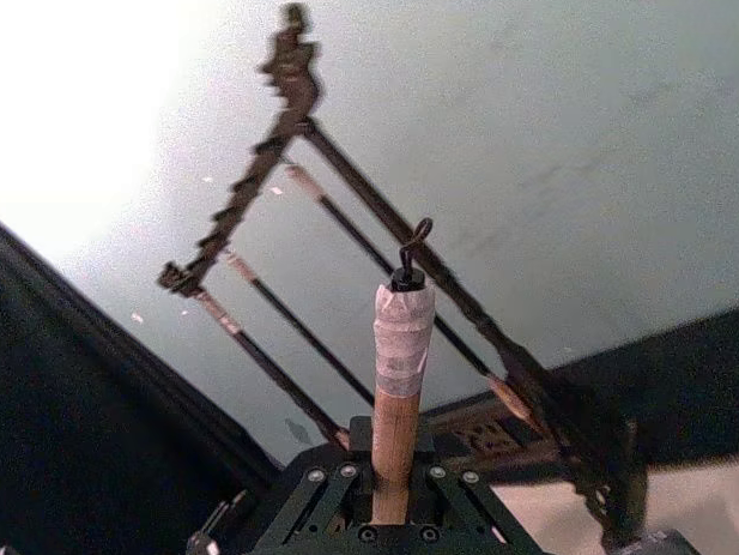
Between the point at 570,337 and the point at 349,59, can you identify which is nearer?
the point at 349,59

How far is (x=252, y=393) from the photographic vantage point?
0.963 meters

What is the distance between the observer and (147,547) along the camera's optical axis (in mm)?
926

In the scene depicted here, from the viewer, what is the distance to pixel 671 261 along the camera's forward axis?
1.294 feet

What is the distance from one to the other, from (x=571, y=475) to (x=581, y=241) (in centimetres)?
21.6

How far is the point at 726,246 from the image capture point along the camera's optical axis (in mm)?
366

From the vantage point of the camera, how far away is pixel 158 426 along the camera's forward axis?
1038 millimetres

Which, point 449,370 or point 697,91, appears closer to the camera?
point 697,91

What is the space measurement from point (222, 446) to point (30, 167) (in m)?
0.686

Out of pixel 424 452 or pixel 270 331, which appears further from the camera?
pixel 270 331

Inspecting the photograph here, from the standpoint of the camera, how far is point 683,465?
1.010 feet

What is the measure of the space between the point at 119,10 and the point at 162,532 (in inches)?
36.88

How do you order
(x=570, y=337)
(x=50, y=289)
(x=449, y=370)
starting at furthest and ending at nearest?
(x=50, y=289) → (x=449, y=370) → (x=570, y=337)

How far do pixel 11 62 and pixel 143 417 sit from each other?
713mm

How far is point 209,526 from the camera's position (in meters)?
0.501

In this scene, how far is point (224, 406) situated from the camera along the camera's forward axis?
1.071 meters

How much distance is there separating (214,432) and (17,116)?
72.2 centimetres

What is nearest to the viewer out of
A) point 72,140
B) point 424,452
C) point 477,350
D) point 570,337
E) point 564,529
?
point 424,452

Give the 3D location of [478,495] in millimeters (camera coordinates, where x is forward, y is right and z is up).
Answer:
(127, 30, -59)

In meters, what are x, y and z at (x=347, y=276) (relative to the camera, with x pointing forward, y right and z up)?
(0.606, -0.028, 0.002)

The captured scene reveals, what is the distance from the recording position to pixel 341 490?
0.127 m

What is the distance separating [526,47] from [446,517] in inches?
13.52

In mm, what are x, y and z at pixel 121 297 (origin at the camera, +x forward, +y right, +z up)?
(988, -524, -43)
